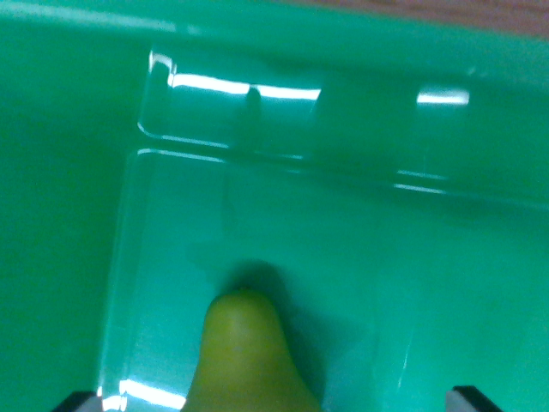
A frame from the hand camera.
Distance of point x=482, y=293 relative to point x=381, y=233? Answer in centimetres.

Around 5.4 cm.

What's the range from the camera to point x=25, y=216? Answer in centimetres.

It's roughly 17.9 cm from the lens.

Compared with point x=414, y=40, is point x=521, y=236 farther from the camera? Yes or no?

Yes

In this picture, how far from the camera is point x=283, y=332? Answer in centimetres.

Roughly 24.5 cm.

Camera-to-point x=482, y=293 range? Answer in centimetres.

Maybe 24.2 cm.

